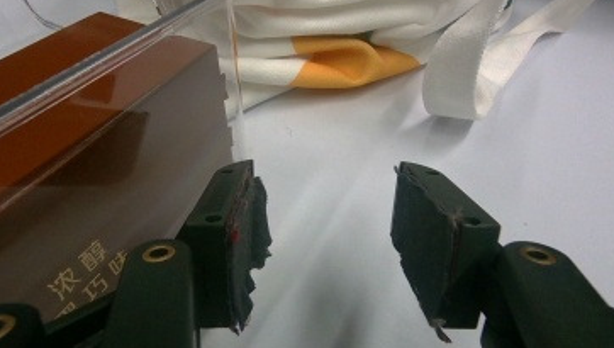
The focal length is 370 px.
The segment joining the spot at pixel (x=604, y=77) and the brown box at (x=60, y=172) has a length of 280 mm.
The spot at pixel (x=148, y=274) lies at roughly 59 mm from the camera.
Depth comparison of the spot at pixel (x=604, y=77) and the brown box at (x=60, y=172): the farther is the spot at pixel (x=604, y=77).
